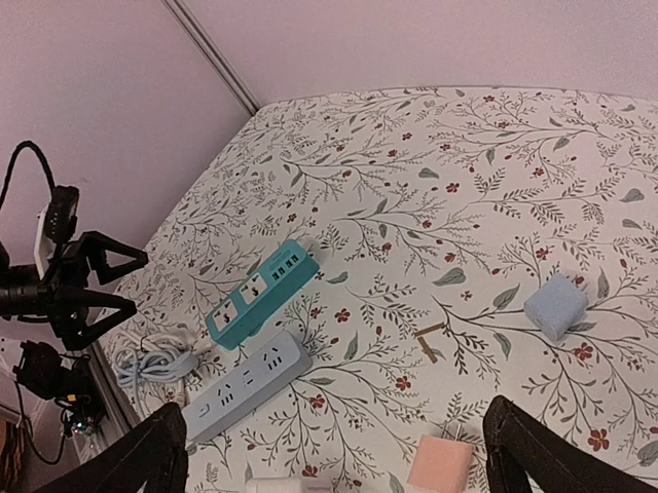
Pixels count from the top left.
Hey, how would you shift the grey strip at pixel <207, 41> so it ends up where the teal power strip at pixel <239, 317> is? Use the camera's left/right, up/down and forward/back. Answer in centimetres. 20.1 cm to the right, 59.6 cm down, 34.2 cm back
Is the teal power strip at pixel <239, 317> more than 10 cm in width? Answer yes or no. no
